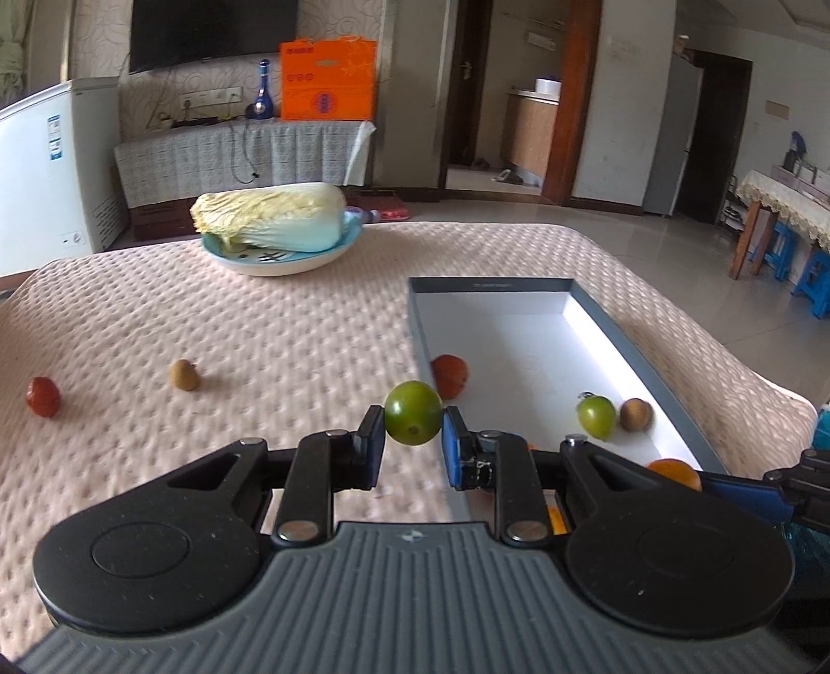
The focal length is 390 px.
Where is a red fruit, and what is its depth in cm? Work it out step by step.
Pixel: (451, 373)
Endpoints: (445, 354), (457, 396)
Size in the image = √((457 - 445)² + (396 - 354)²) = 44 px
Real size ≈ 3.1 cm
Depth = focal length · real size / size in the image = 390 · 3.1 / 44 = 27.5 cm
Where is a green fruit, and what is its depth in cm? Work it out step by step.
Pixel: (413, 410)
Endpoints: (413, 380), (413, 445)
Size in the image = 445 - 380 = 65 px
Real size ≈ 2.5 cm
Depth = focal length · real size / size in the image = 390 · 2.5 / 65 = 15.0 cm
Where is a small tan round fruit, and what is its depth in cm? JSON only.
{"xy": [182, 373], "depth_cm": 25.0}
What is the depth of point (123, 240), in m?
1.50
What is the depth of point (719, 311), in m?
1.55
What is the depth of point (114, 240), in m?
1.48
